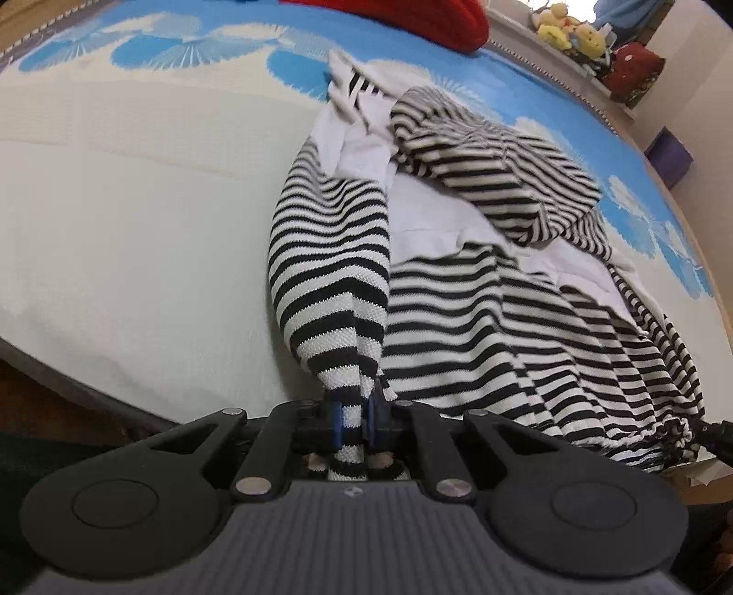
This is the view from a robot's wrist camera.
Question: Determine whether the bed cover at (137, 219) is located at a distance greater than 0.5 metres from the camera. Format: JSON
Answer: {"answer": false}

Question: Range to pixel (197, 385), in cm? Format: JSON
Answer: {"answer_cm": 19.3}

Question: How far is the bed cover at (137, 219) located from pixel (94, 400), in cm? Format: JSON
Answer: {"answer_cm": 15.1}

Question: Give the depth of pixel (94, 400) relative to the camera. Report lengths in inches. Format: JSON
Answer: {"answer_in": 6.5}

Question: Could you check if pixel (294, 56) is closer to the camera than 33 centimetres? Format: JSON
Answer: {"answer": false}

